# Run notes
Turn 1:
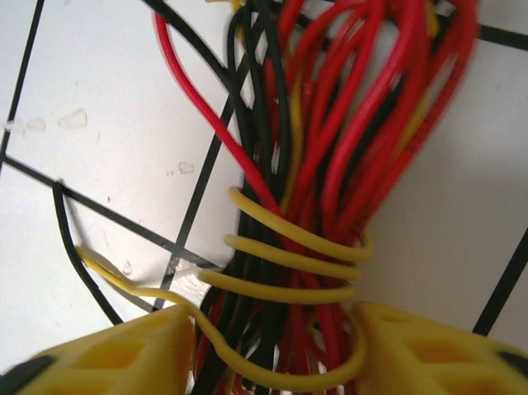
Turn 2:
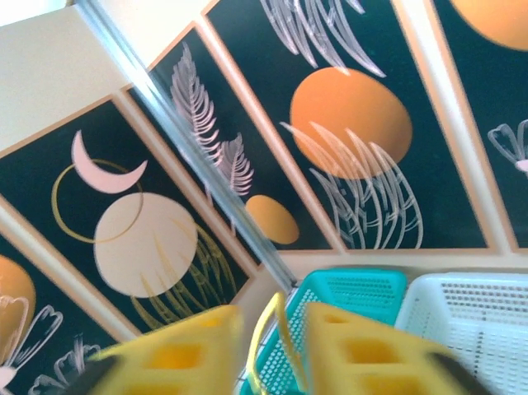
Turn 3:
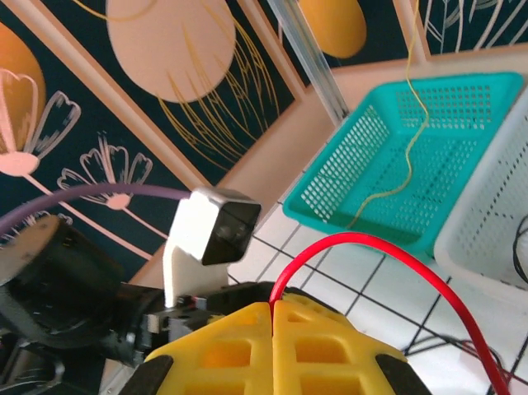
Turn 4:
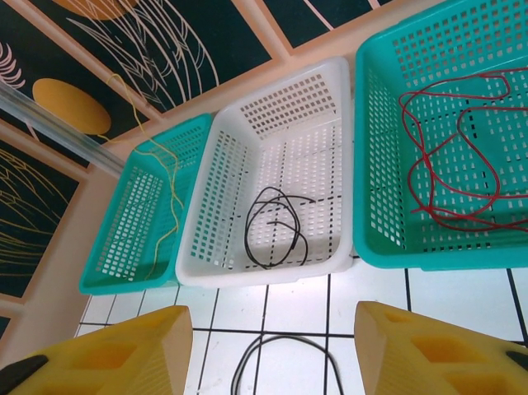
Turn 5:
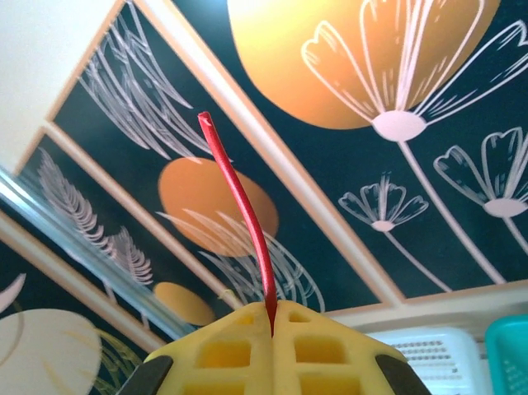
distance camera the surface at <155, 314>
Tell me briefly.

Looks like 882 mm.

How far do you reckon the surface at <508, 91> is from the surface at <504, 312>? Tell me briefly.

349 mm or so.

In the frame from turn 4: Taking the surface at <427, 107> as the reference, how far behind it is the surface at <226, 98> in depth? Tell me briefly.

Looks like 204 mm.

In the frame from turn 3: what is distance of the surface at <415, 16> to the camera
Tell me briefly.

Roughly 579 mm from the viewpoint.

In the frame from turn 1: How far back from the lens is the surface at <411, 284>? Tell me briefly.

Depth: 99 mm.

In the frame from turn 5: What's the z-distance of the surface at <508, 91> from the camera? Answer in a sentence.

The surface at <508, 91> sits about 323 mm away.

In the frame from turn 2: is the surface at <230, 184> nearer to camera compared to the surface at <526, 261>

no

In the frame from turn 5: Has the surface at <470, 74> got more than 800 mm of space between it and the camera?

no

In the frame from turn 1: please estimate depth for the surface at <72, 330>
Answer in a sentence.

The camera is 140 mm from the surface at <72, 330>.

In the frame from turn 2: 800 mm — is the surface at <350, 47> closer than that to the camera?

yes

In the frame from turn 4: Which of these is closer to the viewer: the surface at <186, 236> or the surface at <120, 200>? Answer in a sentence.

I'd say the surface at <186, 236>.

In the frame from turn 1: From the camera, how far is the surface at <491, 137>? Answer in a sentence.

It's about 91 mm away.

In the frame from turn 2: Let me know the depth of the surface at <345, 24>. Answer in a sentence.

The depth is 485 mm.

